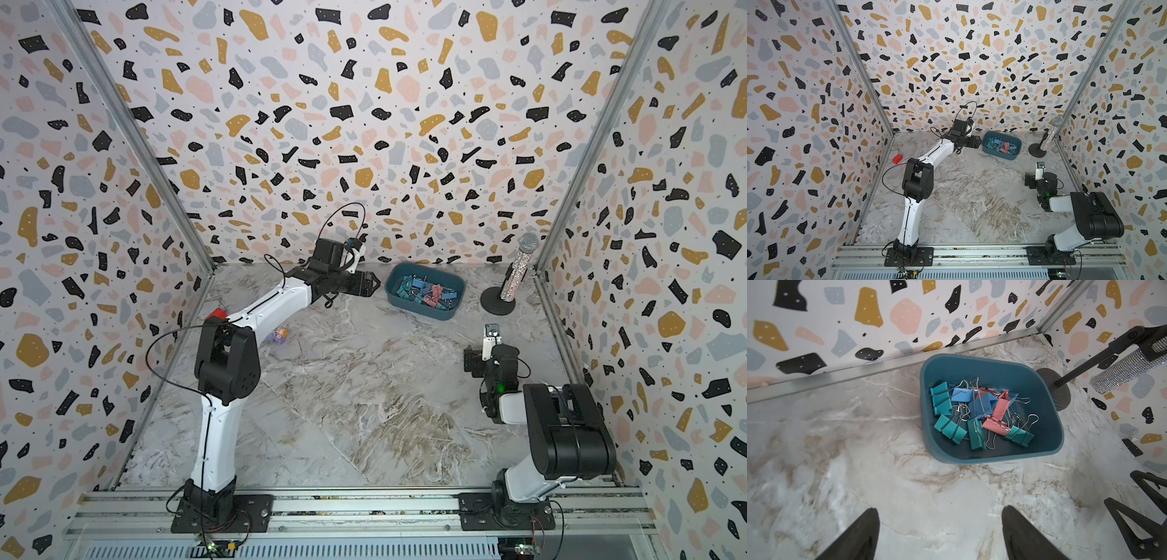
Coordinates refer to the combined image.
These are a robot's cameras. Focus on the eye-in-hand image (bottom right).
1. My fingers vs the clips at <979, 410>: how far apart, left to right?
68 mm to the right
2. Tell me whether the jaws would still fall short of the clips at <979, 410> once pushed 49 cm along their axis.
No
